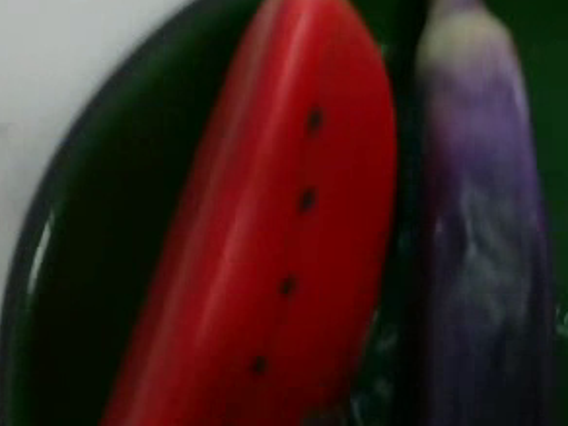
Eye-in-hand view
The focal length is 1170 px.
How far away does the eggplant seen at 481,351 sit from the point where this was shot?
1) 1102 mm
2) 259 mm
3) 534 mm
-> 2
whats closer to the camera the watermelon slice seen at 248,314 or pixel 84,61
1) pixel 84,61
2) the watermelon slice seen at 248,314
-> 2
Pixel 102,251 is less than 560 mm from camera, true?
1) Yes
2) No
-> 1
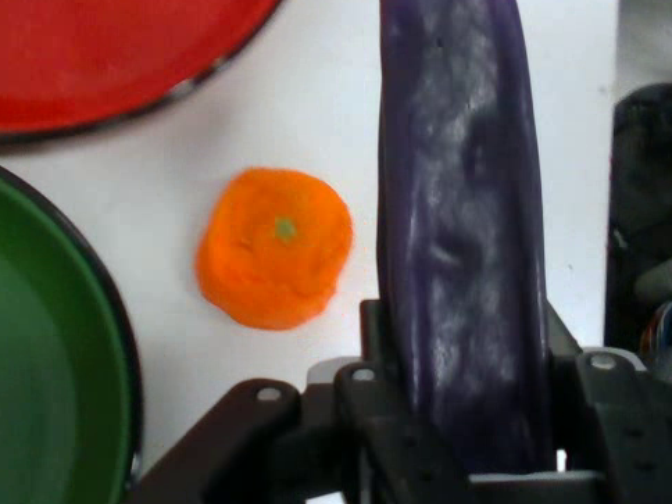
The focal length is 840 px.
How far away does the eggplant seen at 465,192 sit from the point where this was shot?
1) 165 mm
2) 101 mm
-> 1
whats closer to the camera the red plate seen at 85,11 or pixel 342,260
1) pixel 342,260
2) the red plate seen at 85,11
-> 1
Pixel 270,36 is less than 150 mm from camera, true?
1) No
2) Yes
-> 1
